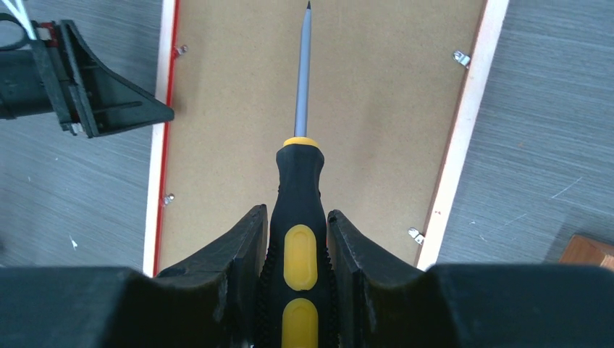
How far does the camera sit from pixel 573,44? Write numbers in words.
Ten inches
Distance, pixel 573,44 to pixel 484,58? Write numbers in words.
Three inches
Are the camera and pixel 573,187 separated by more than 23 inches? (yes/no)
No
How far from the camera would you say pixel 45,71 is? Write numbers in words.
Ten inches
